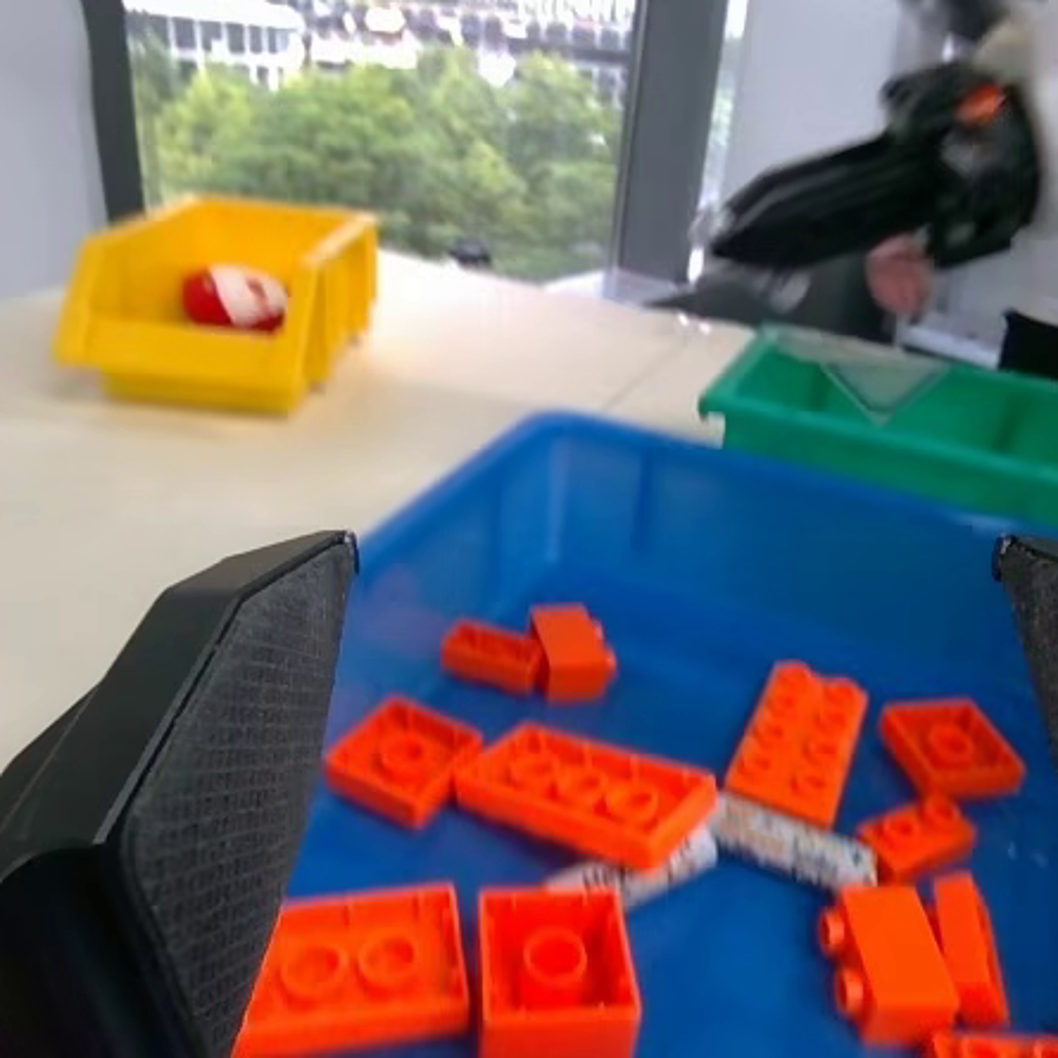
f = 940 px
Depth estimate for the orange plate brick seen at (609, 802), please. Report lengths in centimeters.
I'd estimate 23.1 cm.
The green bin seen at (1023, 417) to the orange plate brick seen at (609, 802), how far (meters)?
Roughly 0.313 m in a straight line.
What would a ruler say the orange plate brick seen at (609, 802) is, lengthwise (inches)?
Roughly 2.4 in at its longest.
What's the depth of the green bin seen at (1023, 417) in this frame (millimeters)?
I'd estimate 442 mm.
